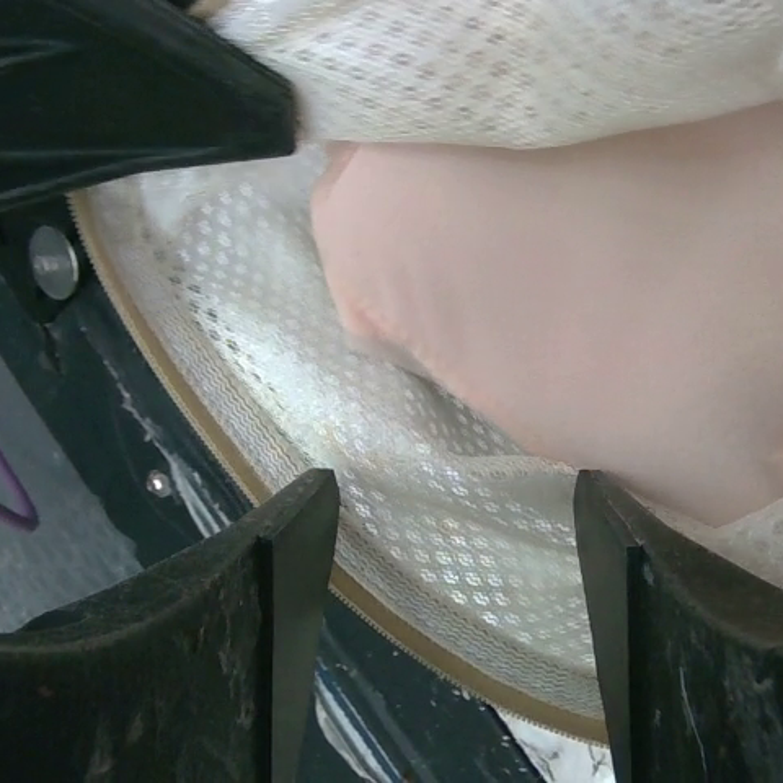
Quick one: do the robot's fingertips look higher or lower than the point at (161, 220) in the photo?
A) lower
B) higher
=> A) lower
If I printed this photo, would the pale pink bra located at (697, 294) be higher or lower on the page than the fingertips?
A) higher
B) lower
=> A) higher
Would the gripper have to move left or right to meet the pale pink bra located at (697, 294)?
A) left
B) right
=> B) right
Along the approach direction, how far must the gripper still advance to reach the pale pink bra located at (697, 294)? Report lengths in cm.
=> 1.7 centimetres
